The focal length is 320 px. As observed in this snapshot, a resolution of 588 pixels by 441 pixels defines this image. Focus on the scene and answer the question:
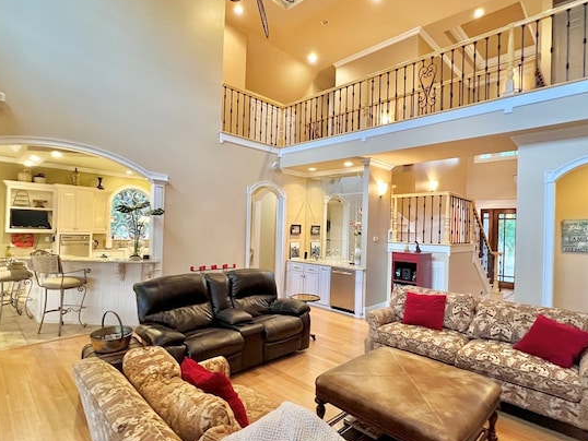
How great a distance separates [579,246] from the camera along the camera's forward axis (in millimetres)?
4648

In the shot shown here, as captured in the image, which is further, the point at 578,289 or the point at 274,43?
the point at 274,43

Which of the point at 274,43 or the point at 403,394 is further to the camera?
the point at 274,43

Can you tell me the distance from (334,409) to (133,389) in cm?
187

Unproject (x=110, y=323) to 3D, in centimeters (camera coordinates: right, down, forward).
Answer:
(-291, 165, 510)

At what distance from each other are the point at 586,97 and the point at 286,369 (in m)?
4.48

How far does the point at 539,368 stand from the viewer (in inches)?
99.8

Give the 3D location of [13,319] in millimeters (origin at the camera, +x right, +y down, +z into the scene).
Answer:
(-4484, 1592, 5166)

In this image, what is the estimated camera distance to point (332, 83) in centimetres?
964

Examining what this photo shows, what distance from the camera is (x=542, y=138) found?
4.00 meters

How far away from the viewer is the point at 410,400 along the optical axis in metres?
2.01

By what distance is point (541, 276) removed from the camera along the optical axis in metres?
4.00

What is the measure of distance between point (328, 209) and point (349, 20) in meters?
4.11

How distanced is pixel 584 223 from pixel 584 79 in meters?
2.30

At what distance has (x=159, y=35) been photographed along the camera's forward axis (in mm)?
5349

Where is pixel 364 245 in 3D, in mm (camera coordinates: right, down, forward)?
(1317, 461, 5817)

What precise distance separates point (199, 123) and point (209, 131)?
8.5 inches

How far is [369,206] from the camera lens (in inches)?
231

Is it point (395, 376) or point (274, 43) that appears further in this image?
point (274, 43)

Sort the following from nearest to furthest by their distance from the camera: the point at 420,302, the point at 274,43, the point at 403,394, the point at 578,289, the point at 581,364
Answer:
1. the point at 403,394
2. the point at 581,364
3. the point at 420,302
4. the point at 578,289
5. the point at 274,43

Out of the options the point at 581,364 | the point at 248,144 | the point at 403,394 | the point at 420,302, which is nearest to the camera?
the point at 403,394

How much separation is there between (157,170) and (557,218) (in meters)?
6.43

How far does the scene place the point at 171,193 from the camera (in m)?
5.40
